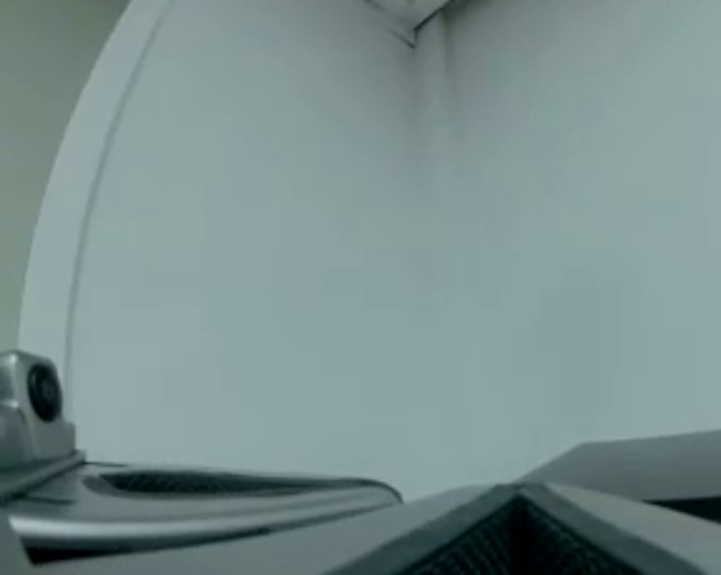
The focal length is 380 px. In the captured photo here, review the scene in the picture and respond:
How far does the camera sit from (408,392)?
1.13 m

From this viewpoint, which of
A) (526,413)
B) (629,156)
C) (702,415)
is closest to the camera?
(702,415)

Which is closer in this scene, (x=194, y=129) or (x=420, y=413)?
(x=194, y=129)

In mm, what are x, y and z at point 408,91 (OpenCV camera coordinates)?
(144, -767, 1426)

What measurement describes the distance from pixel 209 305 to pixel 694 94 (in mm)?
1220

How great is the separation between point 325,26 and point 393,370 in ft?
3.80

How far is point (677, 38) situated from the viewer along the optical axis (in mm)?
637

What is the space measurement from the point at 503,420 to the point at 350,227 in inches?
27.55

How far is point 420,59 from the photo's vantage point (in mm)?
1447

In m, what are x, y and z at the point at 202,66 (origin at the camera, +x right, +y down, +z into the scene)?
(-0.444, -0.552, 0.968)

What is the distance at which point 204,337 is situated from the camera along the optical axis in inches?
34.26

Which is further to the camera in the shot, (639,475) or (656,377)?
(656,377)

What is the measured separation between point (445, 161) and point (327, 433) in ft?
3.02

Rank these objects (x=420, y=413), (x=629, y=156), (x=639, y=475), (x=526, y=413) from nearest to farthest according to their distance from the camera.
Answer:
1. (x=639, y=475)
2. (x=629, y=156)
3. (x=526, y=413)
4. (x=420, y=413)

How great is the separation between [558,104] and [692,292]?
66.8 centimetres

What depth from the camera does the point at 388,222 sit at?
1232 millimetres

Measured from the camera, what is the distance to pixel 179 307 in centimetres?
85.5

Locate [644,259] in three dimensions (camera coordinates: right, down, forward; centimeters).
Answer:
(61.2, -6.5, 67.6)

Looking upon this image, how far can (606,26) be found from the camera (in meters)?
0.81

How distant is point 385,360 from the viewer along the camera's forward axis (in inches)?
43.74

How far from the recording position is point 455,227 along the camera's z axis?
119.4 centimetres

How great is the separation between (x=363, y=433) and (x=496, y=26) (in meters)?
1.44

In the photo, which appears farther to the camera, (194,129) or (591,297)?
(194,129)
